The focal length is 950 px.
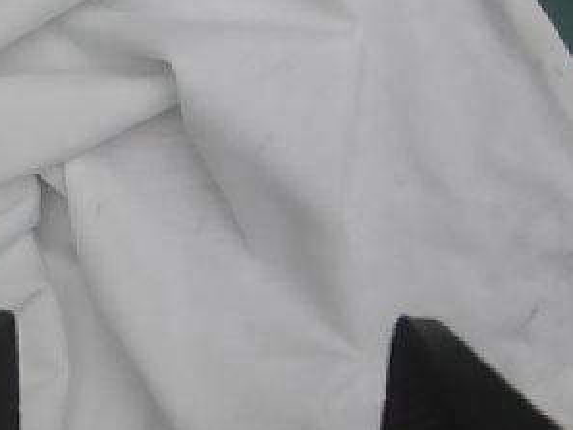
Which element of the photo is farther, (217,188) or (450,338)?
(217,188)

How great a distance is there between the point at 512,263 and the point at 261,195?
75 mm

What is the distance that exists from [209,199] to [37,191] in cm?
5.5

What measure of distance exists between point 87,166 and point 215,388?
0.257ft

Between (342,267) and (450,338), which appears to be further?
(342,267)

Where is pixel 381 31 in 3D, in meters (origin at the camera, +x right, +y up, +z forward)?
(0.028, 0.054, 0.281)

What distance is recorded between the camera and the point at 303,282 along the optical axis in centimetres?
29.2

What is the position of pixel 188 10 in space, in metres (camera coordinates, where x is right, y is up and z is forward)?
(-0.030, 0.062, 0.285)

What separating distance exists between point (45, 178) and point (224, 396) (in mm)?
87

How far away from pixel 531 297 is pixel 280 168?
0.265ft

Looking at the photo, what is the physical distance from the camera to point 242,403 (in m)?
0.295

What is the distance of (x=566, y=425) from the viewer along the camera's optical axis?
291mm

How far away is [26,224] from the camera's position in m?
0.297

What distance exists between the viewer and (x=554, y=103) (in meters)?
0.279

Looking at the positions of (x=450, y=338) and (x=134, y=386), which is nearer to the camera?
(x=450, y=338)

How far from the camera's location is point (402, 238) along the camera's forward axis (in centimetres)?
28.9

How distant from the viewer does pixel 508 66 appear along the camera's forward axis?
0.916ft

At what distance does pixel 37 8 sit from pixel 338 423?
0.514 ft

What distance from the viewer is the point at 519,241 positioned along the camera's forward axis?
11.27 inches

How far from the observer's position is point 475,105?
0.925ft

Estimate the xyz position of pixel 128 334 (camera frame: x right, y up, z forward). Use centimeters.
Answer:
(-4.9, -3.7, 29.7)
